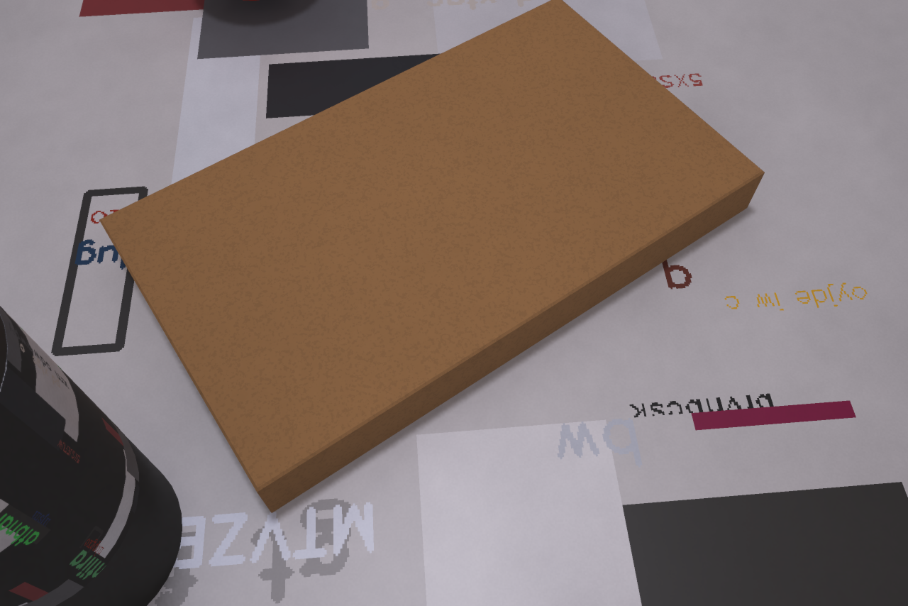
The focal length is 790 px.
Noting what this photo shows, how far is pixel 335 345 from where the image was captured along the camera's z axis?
0.261m

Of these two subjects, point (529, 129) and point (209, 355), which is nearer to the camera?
point (209, 355)

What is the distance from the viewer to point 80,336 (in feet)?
0.952

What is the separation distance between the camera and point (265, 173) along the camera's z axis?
0.983 ft

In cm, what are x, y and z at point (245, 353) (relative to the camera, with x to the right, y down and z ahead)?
(-6.9, 1.6, 26.0)

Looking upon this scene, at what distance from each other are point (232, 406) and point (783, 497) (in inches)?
7.10

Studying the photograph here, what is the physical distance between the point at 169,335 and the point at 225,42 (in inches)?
6.77

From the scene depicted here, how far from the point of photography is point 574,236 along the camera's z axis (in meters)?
0.283

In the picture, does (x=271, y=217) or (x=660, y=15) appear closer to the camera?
(x=271, y=217)

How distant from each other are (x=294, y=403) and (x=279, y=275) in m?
0.049

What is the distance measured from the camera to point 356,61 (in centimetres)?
36.4

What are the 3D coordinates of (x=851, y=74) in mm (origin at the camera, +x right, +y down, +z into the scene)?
(180, -103, 357)

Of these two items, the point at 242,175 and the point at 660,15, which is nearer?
the point at 242,175

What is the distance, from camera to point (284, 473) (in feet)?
0.785

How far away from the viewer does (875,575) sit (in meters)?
0.244

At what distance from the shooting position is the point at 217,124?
34.5 centimetres

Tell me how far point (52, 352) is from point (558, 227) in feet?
0.621
